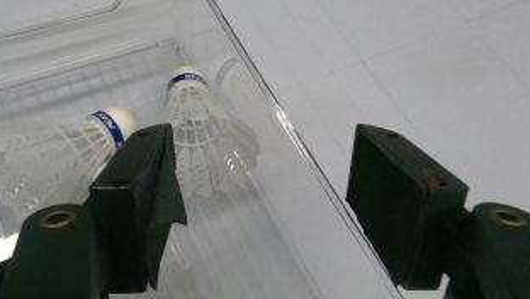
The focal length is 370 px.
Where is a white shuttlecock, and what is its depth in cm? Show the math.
Location: (216, 140)
Endpoints: (203, 77), (223, 190)
Apparent size = √((223 - 203)² + (190 - 77)²) = 115 px
Real size ≈ 7.0 cm
Depth = focal length × real size / apparent size = 370 × 7.0 / 115 = 22.5 cm
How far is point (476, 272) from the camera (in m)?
0.07
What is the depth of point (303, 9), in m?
0.30
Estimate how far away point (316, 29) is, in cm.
29.3
